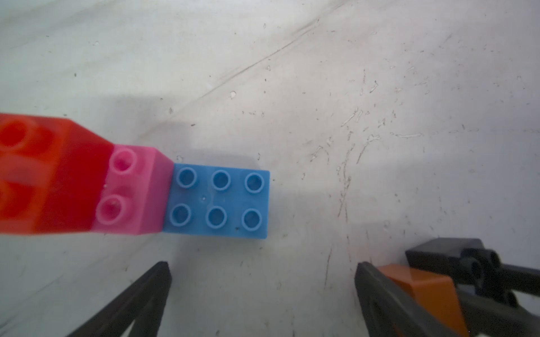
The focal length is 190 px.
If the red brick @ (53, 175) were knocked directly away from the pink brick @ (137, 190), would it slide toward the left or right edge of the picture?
Left.
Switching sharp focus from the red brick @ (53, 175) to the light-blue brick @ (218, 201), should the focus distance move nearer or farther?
Farther.
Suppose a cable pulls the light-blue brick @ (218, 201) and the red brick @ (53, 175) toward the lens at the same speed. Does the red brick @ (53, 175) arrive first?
Yes.
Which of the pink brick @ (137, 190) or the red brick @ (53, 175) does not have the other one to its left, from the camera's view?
The red brick.
